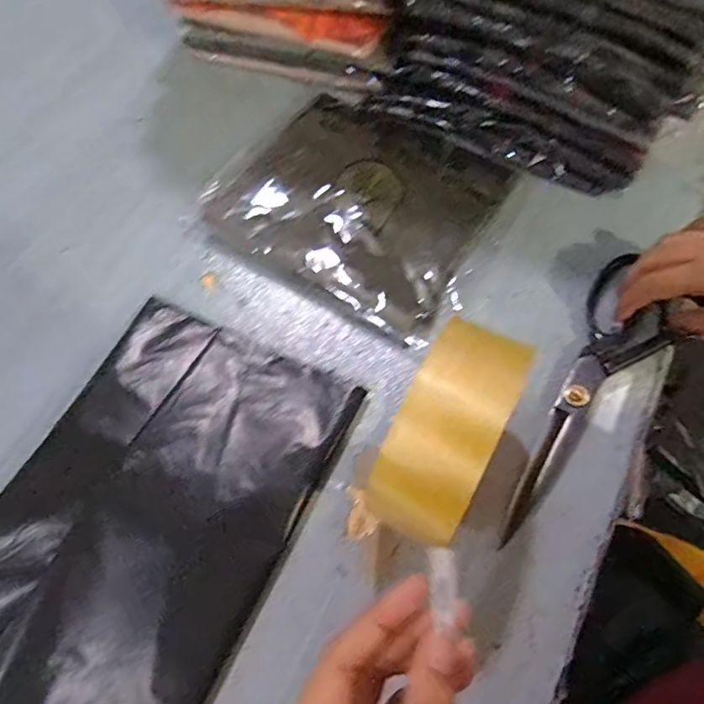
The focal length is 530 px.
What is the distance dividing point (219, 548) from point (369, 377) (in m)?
0.15

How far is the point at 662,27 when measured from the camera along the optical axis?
1.149 feet

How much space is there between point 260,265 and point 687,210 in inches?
14.63

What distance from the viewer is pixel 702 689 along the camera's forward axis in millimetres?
371

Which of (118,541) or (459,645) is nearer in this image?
(459,645)

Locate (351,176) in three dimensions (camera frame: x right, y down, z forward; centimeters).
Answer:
(0.0, -15.6, 47.2)

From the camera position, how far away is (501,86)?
1.509ft

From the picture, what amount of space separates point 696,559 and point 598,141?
0.42 meters

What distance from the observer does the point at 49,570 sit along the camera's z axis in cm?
33.6

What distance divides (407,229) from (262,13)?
252 millimetres

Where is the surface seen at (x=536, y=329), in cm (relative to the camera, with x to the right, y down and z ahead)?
(14.3, -1.7, 41.3)

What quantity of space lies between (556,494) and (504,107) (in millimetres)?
329

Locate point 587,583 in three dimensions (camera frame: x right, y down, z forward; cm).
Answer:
(14.7, 14.4, 33.3)

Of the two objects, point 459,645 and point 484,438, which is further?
point 484,438

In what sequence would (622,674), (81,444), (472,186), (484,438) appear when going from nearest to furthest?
1. (484,438)
2. (81,444)
3. (622,674)
4. (472,186)

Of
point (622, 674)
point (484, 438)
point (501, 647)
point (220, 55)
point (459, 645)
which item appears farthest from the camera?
point (220, 55)

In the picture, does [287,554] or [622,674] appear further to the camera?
[622,674]

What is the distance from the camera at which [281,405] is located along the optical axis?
15.24 inches

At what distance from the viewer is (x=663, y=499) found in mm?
909

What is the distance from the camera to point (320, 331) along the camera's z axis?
0.41 meters

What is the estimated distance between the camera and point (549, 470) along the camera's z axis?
36.6 centimetres

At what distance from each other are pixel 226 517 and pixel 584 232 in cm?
36.3

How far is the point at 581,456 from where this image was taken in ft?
1.21
